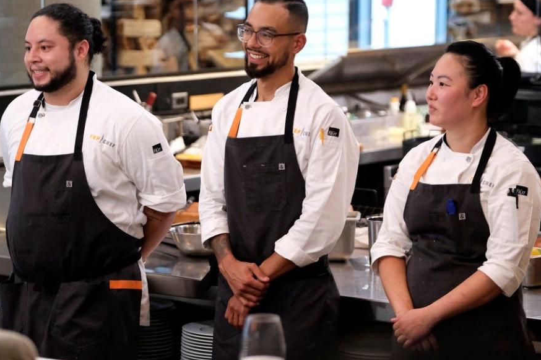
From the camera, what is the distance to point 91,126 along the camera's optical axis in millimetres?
4988

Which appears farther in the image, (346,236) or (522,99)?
(522,99)

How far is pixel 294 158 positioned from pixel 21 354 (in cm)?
248

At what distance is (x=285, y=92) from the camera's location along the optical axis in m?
4.95

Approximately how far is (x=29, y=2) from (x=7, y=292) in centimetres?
264

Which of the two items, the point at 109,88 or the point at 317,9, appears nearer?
the point at 109,88

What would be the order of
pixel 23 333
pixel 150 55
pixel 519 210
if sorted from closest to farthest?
pixel 519 210 < pixel 23 333 < pixel 150 55

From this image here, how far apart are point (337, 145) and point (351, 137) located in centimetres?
13

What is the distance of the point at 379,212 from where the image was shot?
7245 mm

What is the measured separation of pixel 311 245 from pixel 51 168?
2.84 ft

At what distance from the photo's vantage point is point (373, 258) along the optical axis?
184 inches

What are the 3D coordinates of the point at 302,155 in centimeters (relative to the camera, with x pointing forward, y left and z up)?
(481, -10, 7)

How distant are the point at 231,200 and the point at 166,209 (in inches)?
11.7

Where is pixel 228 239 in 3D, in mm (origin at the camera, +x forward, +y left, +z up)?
(5002, 132, -188)

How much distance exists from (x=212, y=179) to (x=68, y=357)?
72 centimetres

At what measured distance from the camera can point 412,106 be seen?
10970 millimetres

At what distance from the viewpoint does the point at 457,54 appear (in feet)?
14.6

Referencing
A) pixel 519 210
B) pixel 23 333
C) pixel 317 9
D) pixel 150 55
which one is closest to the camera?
pixel 519 210

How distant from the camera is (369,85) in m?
11.7

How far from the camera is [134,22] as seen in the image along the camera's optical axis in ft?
28.2

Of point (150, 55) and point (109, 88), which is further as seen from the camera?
point (150, 55)

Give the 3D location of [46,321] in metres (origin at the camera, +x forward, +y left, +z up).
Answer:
(4.98, 0.71, -0.44)

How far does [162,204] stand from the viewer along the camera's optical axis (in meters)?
5.11
